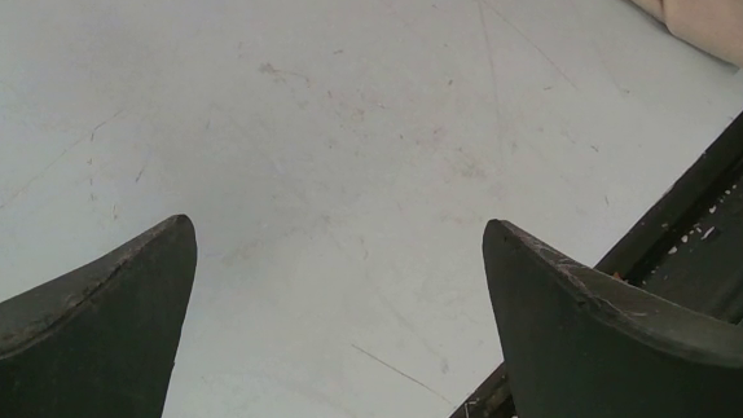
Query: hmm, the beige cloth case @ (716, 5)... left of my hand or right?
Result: Right
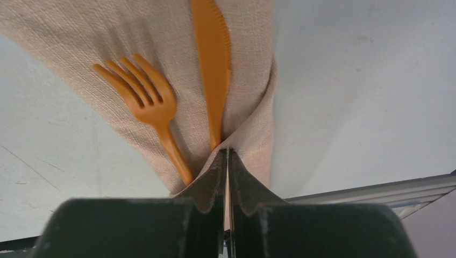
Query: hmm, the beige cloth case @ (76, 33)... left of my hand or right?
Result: Left
